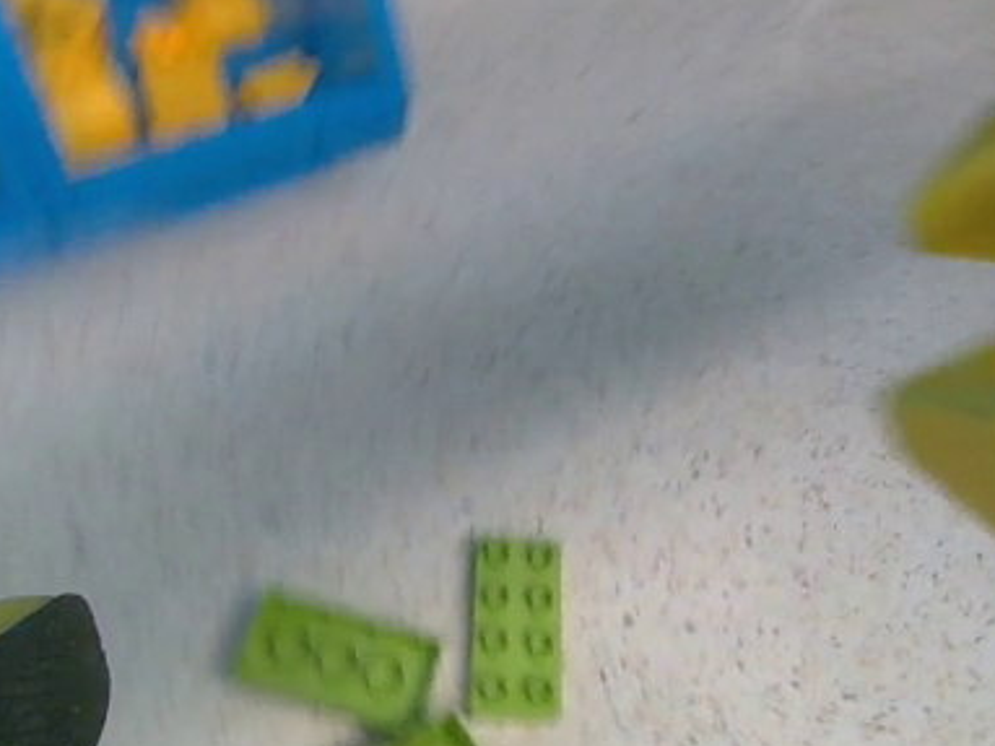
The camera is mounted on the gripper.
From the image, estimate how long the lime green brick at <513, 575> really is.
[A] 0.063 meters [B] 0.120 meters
A
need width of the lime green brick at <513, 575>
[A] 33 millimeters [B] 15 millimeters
A
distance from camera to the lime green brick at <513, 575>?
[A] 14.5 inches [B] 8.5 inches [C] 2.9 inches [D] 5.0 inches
A
